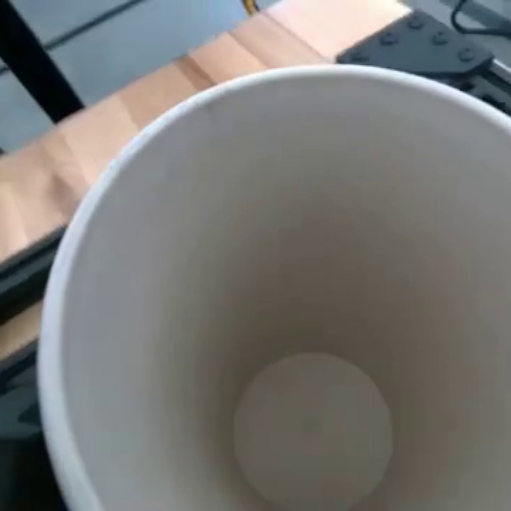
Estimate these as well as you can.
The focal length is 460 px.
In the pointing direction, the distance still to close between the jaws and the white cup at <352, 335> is 22 mm.
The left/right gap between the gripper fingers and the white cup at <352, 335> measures 10 mm to the right.
